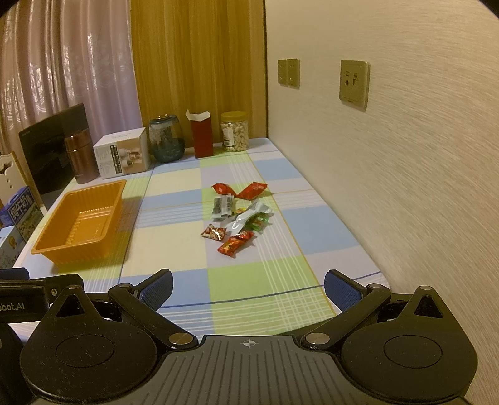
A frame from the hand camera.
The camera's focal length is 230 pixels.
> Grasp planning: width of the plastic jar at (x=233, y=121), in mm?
About 94 mm across.
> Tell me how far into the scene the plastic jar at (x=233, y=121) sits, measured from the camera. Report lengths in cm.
About 77.4 cm from the camera.
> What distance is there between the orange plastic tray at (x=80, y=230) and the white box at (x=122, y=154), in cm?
They're about 32.1 cm apart.
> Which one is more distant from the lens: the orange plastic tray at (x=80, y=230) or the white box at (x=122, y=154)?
It's the white box.
